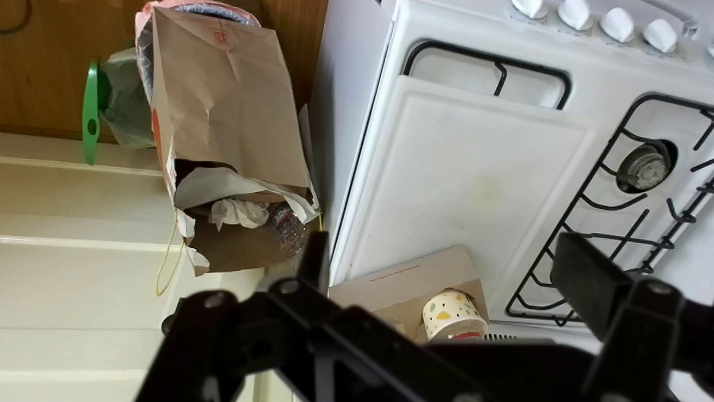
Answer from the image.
Looking through the camera, the spot at pixel (654, 232) is about 28.5 inches away.
The Euclidean distance from the spot at pixel (395, 76) to the spot at pixel (534, 193) measures 11.0 inches.
Seen from the camera, the spot at pixel (507, 203) lies at a depth of 23.5 inches.
Between the spot at pixel (313, 325) and the spot at pixel (20, 96), the one that lies farther from the camera is the spot at pixel (20, 96).
Relative to the camera, the spot at pixel (532, 244) sits at a depth of 25.9 inches.
The spot at pixel (395, 76) appears at a camera distance of 18.2 inches.
Measured point to point, the spot at pixel (654, 232) and the spot at pixel (313, 325) are 32.3 inches apart.
